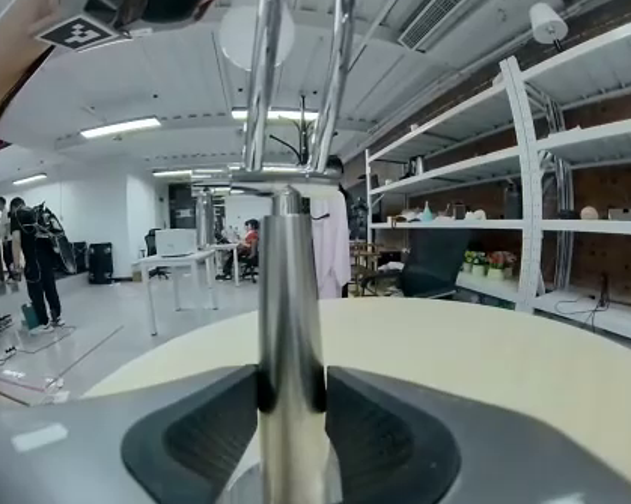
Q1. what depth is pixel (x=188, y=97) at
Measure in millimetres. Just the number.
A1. 2400

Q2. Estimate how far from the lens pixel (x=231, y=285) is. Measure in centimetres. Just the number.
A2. 384.9

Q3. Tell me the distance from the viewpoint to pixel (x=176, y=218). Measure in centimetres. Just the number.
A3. 438.8

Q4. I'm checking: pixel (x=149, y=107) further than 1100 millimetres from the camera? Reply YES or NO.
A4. YES

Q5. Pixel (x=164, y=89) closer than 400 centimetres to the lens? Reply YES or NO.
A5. YES

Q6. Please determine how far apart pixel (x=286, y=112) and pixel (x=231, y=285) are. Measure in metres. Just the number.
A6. 2.919

